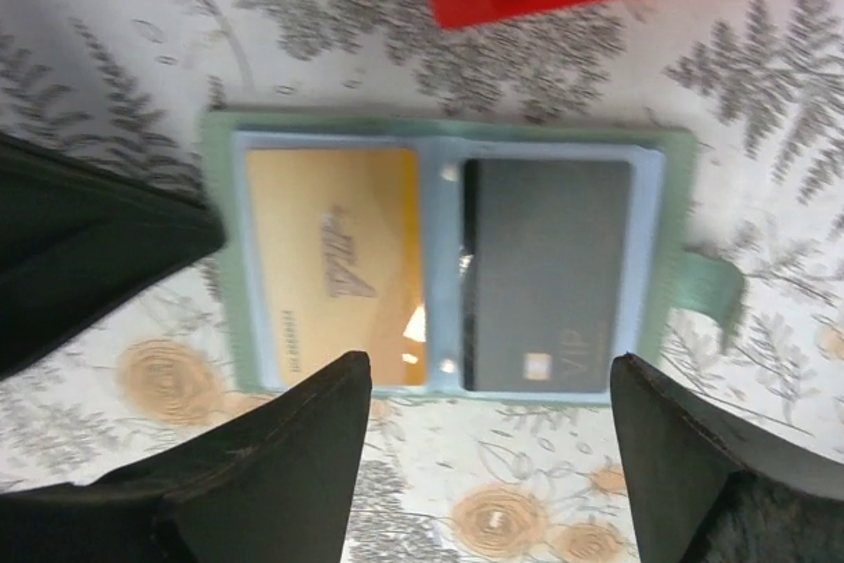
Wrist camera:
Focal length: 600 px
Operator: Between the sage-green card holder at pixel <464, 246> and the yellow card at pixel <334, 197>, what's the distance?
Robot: About 4.5 cm
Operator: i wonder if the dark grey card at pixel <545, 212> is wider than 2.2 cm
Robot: Yes
